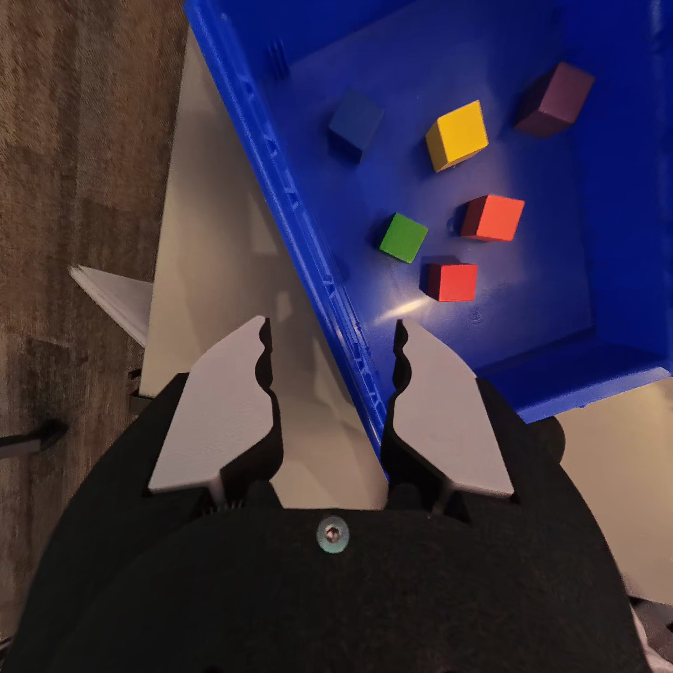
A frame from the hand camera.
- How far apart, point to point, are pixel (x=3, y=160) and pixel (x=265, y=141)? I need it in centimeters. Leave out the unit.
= 122.8
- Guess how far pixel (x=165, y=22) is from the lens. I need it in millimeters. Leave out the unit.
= 730
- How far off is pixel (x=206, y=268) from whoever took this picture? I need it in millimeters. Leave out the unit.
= 216
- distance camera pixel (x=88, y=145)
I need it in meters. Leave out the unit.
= 0.805
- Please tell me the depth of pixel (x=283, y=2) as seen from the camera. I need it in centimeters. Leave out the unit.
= 13.8
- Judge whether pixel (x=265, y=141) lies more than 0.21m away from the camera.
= no
